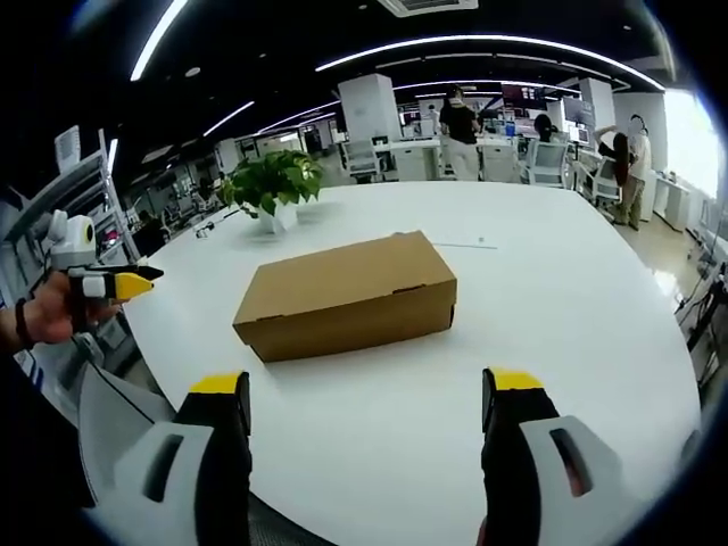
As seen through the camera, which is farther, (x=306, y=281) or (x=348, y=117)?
(x=348, y=117)

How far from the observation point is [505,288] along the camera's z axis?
1.209 feet

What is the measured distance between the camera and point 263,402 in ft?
0.887

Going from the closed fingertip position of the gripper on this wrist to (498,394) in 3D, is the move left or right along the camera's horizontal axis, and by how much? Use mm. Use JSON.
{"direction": "right", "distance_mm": 45}

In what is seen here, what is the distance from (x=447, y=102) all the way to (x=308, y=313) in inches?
108.82

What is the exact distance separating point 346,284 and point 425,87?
6.545 meters

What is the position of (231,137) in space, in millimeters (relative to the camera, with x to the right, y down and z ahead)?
(-3624, -3588, 5050)

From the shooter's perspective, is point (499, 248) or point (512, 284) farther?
point (499, 248)

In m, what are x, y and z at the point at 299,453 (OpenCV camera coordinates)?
(-0.074, 0.210, 0.206)

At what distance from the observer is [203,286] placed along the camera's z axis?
1.977 ft

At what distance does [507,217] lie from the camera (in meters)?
0.593

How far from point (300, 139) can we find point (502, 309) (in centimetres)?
643.7

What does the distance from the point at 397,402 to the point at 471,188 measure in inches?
34.63

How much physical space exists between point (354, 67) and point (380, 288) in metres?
5.613

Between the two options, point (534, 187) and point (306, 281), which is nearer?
point (306, 281)

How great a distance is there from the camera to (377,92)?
170.27 inches

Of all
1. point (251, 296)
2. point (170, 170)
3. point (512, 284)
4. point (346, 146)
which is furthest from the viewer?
point (170, 170)

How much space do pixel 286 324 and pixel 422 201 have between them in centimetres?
67.5

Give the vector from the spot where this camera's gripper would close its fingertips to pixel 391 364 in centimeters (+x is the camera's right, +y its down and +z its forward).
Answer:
(2.4, 7.0, 17.0)

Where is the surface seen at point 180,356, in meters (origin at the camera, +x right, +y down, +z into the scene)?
(-0.380, 0.180, 0.360)

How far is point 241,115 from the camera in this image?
470.9 centimetres

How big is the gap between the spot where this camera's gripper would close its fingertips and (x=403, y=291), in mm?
157

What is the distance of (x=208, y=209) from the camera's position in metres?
4.681

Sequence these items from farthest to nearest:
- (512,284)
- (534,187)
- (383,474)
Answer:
(534,187)
(512,284)
(383,474)

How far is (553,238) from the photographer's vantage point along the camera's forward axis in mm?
464

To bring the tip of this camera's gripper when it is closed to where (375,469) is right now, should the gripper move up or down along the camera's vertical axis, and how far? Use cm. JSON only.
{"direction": "down", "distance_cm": 15.0}

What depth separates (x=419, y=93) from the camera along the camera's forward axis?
15.855 feet
